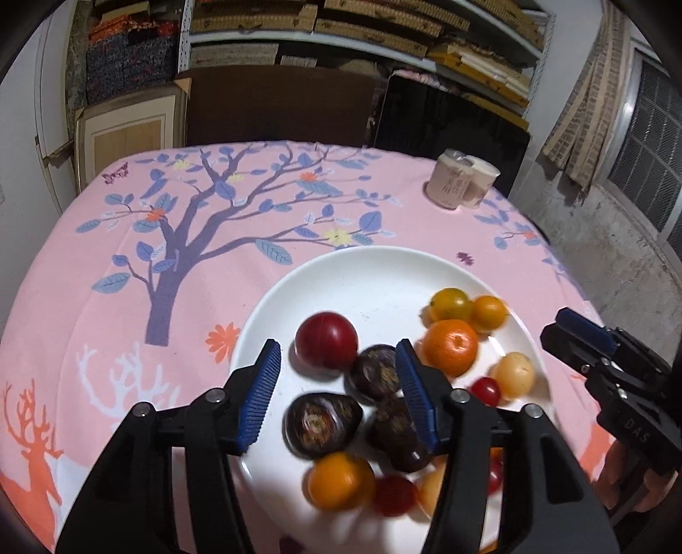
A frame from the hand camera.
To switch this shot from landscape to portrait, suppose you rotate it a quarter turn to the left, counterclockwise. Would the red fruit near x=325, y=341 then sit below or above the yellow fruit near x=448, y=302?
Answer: below
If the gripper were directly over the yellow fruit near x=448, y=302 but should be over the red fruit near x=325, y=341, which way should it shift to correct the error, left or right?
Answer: left
